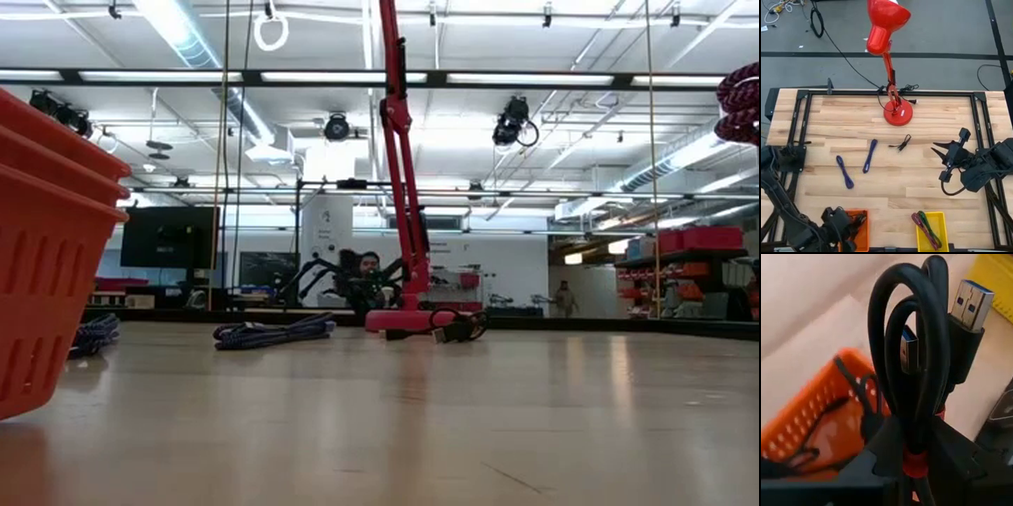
how far away is the orange basket seen at (805, 409) from the camera in this shot
approx. 6.7 in
How far away from the viewer does the point at (830, 437) sit?
approx. 7.5 in
Judging from the image, how far is the orange basket seen at (805, 409) from the point at (860, 286)?
approx. 6.8 in
What's the distance to the point at (809, 354) from the camera position?
approx. 9.8 in
Tell which is farther away: the point at (816, 459) or the point at (860, 286).
the point at (860, 286)
What is the depth value of the point at (816, 367)?
approx. 9.7 in
